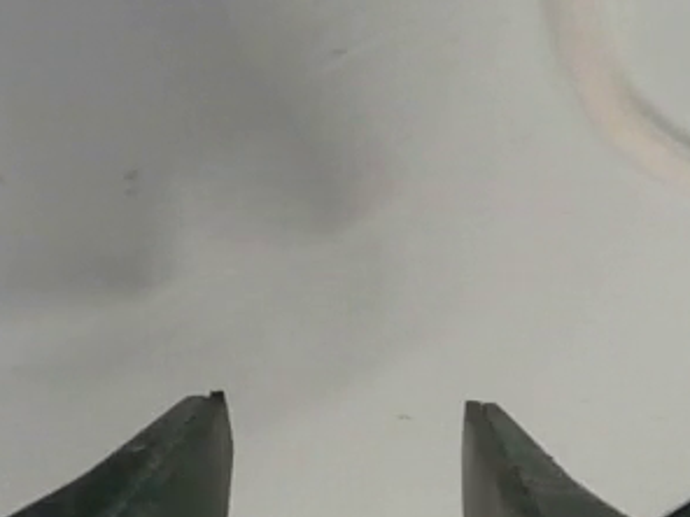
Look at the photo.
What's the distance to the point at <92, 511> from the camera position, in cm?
Approx. 9.8cm.
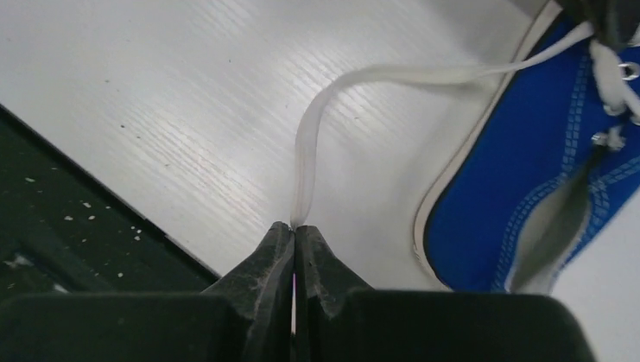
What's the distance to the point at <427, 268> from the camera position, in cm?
Approx. 23.0cm.
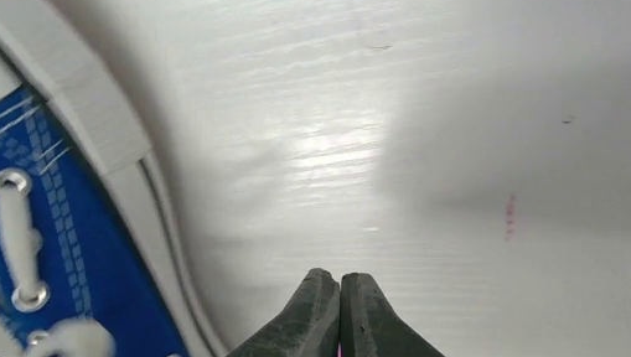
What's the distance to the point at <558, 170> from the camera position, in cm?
Approx. 15.7cm.
